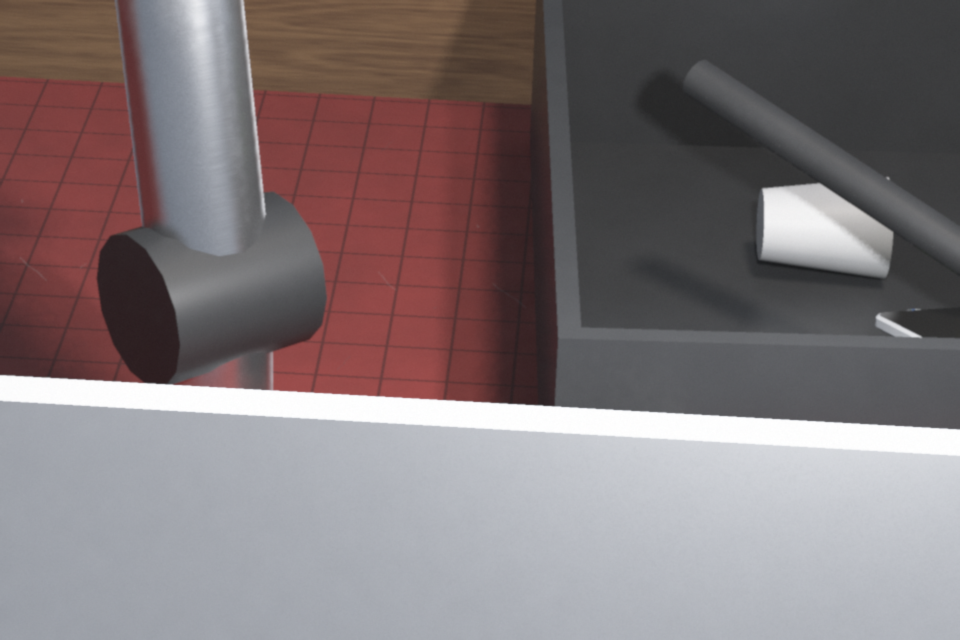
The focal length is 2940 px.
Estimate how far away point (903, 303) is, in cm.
192.6
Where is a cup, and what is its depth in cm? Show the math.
Pixel: (820, 232)
Edges: (757, 217), (892, 237)
Apparent size = sqrt((892 - 757)^2 + (237 - 217)^2) = 136 px
Actual size ≈ 8.9 cm
Depth = focal length * actual size / apparent size = 2940 * 8.9 / 136 = 192.4 cm
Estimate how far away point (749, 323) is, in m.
1.895
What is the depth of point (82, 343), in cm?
185.1
